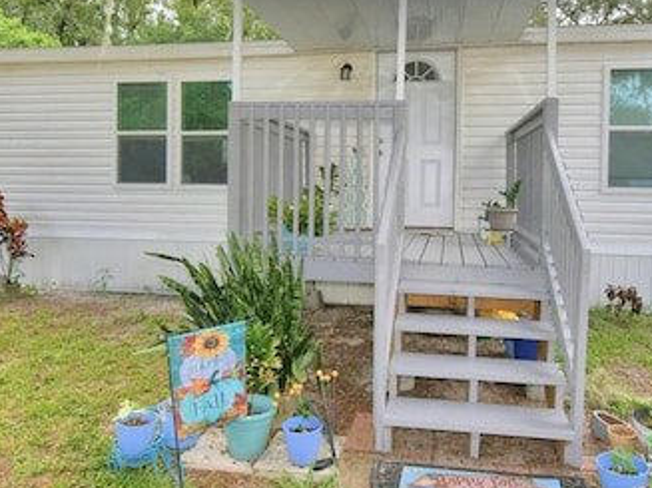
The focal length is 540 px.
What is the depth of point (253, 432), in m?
2.766
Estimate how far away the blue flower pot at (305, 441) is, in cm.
271.3
